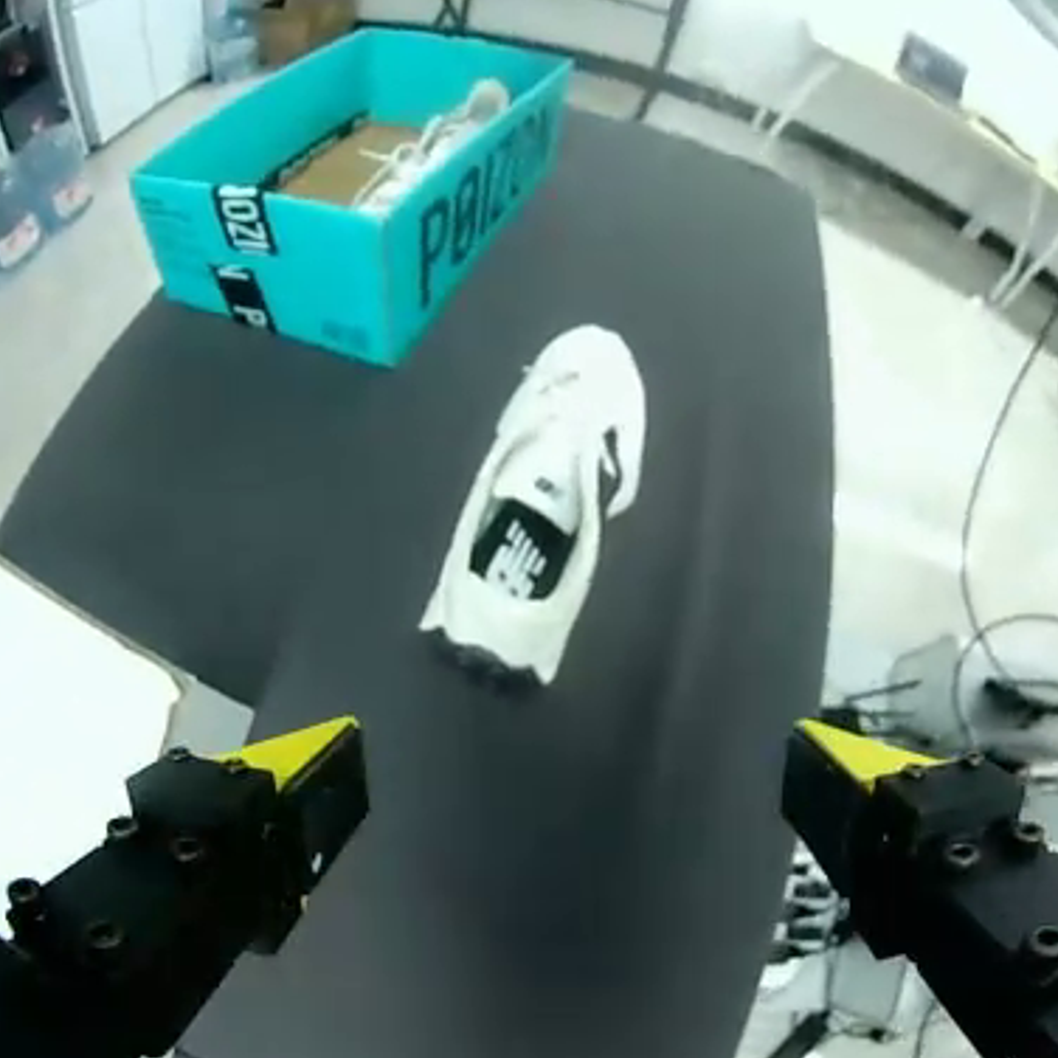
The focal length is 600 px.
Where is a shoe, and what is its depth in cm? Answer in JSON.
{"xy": [564, 462], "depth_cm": 37.5}
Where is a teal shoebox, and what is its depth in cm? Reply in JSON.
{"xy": [339, 279], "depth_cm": 39.7}
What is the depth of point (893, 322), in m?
2.014
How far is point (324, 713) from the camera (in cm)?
34.4
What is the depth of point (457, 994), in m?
0.273
